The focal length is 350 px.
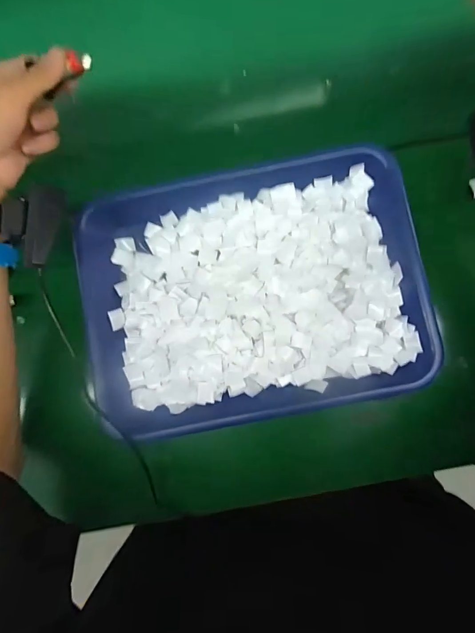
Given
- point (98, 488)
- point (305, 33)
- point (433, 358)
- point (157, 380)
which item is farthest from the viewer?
point (305, 33)

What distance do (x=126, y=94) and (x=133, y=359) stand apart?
0.51 m

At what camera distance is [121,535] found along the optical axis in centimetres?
38.0

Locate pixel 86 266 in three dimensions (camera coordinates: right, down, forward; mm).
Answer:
(-154, -52, 368)

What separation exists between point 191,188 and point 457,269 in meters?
0.36

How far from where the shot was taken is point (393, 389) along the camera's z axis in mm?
338

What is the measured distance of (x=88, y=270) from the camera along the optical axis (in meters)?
0.37

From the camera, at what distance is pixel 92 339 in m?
0.36

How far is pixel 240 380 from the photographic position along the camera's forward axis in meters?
0.36

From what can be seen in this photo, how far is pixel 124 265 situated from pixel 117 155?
35.9 cm

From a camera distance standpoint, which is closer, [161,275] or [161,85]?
[161,275]

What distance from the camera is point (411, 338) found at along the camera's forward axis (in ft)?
1.13

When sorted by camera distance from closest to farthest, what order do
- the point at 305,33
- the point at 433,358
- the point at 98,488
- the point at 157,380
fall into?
the point at 433,358
the point at 157,380
the point at 98,488
the point at 305,33

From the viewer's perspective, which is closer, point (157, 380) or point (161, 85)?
point (157, 380)

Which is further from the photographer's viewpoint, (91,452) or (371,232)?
(91,452)

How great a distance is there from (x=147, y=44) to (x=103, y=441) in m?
0.65

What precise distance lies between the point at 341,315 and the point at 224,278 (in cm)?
12.7

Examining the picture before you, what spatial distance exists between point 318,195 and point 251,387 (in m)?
0.22

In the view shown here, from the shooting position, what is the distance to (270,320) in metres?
0.36

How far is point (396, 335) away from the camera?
35.1 centimetres

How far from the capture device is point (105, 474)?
448 mm

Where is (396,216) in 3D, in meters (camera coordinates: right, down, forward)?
(0.163, -0.103, 0.347)

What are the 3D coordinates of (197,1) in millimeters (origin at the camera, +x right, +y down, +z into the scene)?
(-71, -562, 596)
